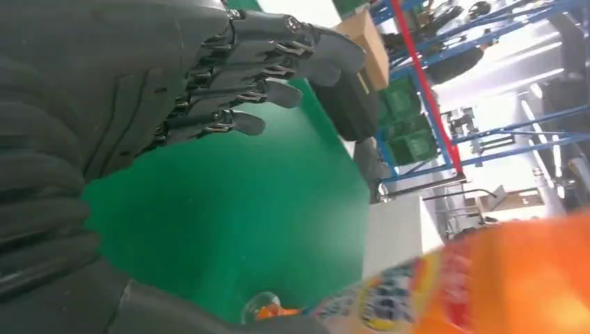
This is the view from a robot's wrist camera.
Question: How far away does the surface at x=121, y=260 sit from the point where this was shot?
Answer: It's about 0.26 metres away.

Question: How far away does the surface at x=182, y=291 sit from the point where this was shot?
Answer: It's about 0.30 metres away.

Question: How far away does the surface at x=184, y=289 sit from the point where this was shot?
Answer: It's about 0.30 metres away.

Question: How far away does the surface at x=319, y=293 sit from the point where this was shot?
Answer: It's about 0.50 metres away.

